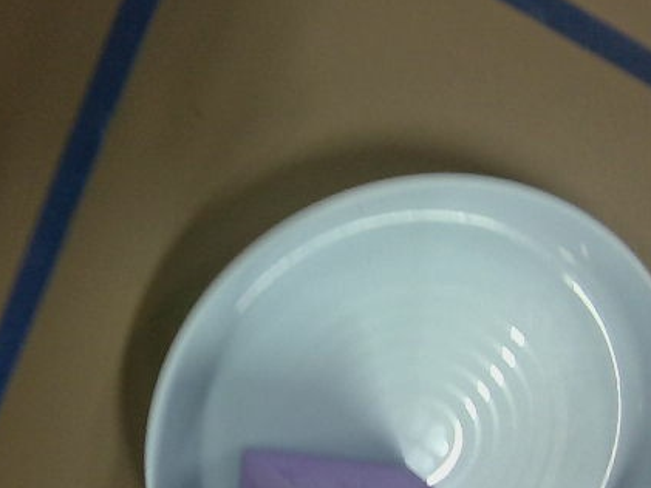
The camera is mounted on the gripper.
Q: I need the actual distance from the spot at (x=78, y=487) to the pale blue plate at (x=422, y=417), not the on-screen one.
A: about 123 millimeters
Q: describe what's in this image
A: A shiny pale blue round dish with a purple object partly in view at the bottom edge, on a brown surface with strips of blue tape.
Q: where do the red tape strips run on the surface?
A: The strips are blue, not red; one runs down the left side and another crosses the top right corner.
